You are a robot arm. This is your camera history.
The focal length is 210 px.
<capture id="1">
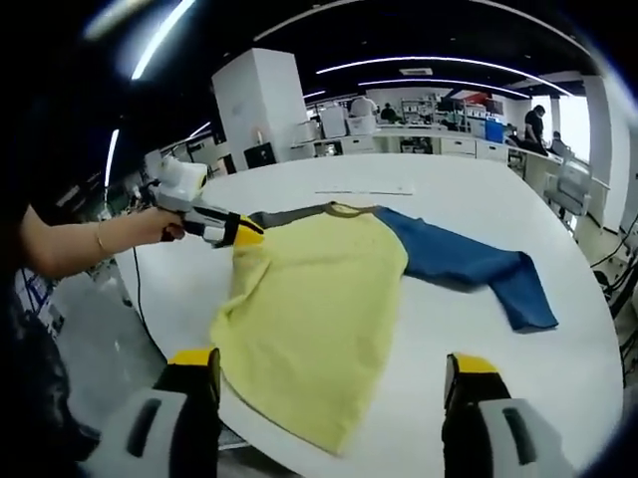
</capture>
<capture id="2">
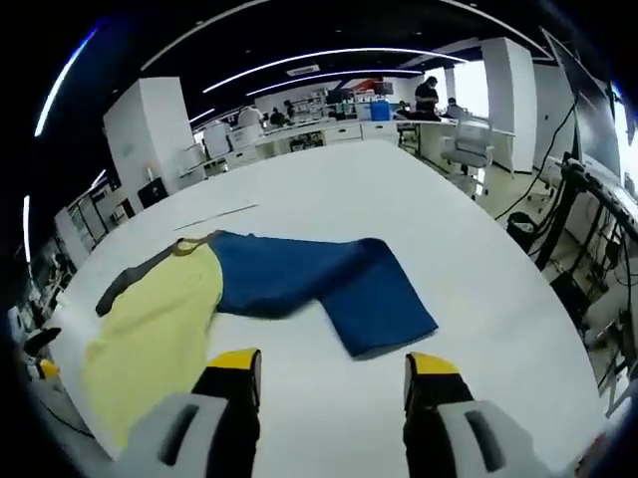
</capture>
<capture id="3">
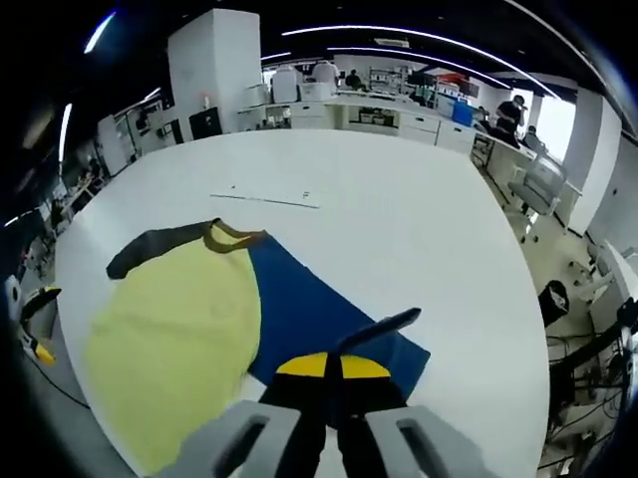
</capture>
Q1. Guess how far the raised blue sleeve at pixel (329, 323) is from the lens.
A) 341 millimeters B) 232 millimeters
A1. B) 232 millimeters

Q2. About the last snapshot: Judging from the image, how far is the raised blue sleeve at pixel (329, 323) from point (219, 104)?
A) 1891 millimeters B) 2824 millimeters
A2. B) 2824 millimeters

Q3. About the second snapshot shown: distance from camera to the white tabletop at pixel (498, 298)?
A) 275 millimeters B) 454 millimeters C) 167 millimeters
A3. C) 167 millimeters

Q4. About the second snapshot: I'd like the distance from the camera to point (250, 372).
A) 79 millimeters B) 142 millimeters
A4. A) 79 millimeters

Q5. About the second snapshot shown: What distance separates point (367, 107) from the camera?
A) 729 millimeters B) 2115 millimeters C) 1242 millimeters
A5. B) 2115 millimeters

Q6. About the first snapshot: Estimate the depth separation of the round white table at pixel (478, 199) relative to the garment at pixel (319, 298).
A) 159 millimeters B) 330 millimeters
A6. A) 159 millimeters

